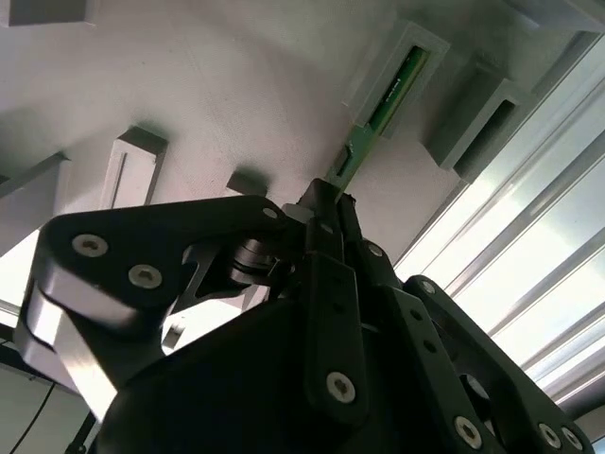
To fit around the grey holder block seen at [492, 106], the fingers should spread 0.035 m.
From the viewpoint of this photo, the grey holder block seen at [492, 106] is 0.125 m away.
